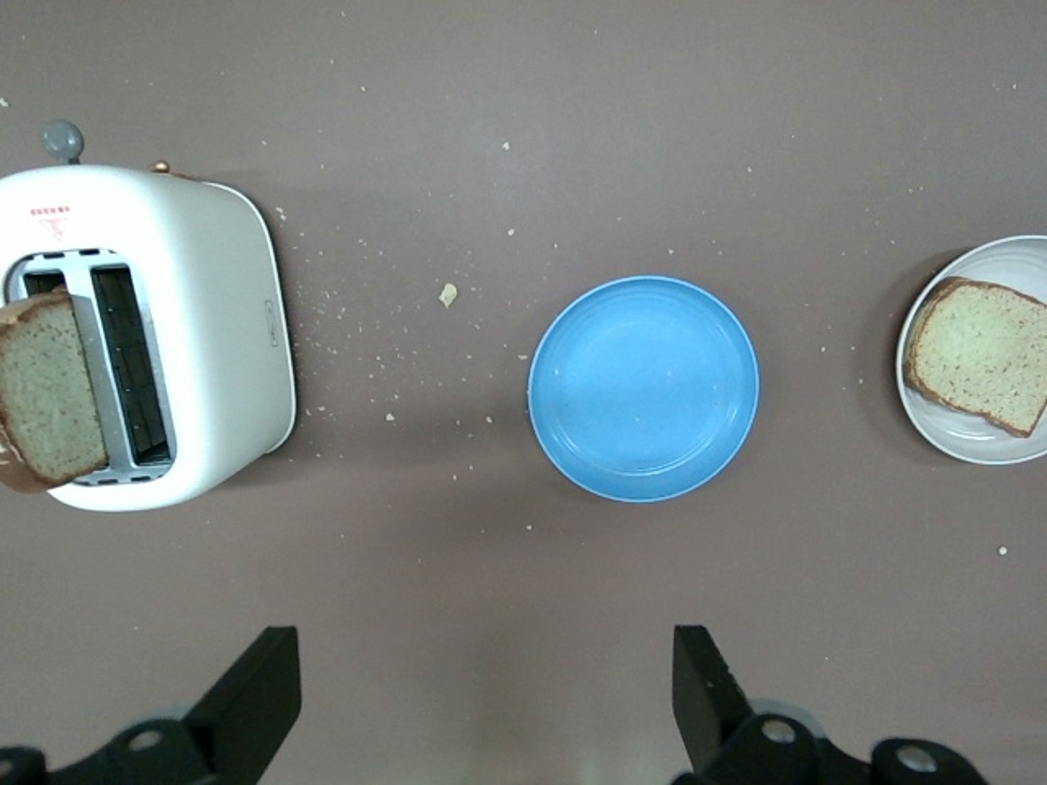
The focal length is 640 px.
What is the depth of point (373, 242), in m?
0.540
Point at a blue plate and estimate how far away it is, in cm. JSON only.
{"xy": [645, 376], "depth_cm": 56.1}
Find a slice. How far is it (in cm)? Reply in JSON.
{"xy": [975, 350], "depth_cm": 54.0}
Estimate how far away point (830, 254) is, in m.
0.544
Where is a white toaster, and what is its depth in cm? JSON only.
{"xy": [161, 257], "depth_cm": 38.7}
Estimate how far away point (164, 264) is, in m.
0.387
